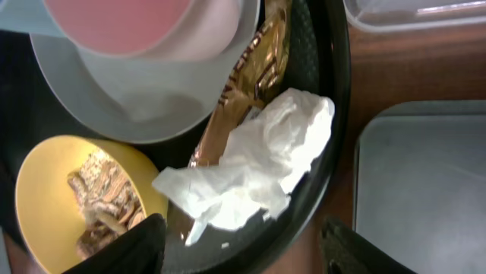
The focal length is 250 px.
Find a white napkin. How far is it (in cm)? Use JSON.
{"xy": [222, 192], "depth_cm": 12.7}
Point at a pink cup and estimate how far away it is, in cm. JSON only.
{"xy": [124, 29], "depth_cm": 9.9}
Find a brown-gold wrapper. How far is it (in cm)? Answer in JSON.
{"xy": [252, 86], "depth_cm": 15.2}
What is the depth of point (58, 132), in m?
0.233
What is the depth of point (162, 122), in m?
0.191
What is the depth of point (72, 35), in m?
0.104
